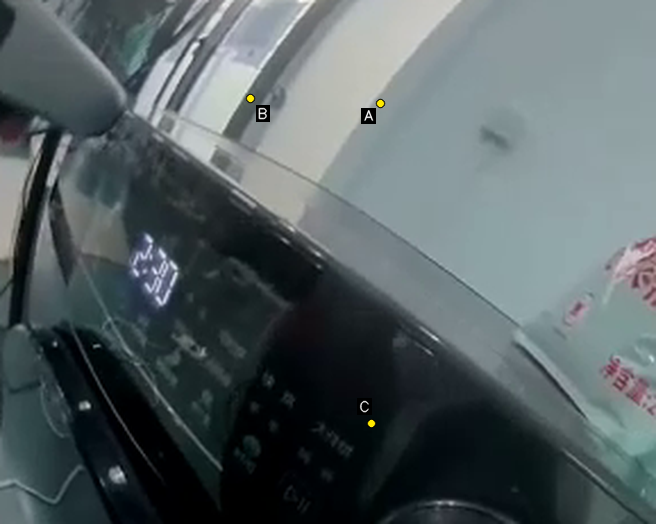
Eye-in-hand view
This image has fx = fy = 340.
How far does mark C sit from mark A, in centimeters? 113 centimetres.
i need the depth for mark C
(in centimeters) 10 centimetres.
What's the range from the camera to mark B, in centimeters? 200 centimetres.
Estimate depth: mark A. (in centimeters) 109 centimetres.
